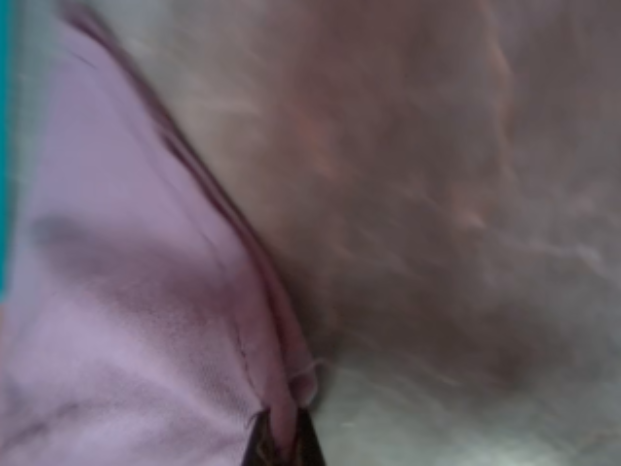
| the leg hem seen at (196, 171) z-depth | 12.1 centimetres |
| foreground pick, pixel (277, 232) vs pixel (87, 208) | Pixel (277, 232) |
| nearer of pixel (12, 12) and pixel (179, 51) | Pixel (179, 51) |
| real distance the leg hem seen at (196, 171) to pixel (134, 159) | 3.1 centimetres |
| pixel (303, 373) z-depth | 11.1 centimetres |
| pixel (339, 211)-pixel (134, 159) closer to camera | Pixel (339, 211) |
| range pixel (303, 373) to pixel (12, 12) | 25.7 centimetres |
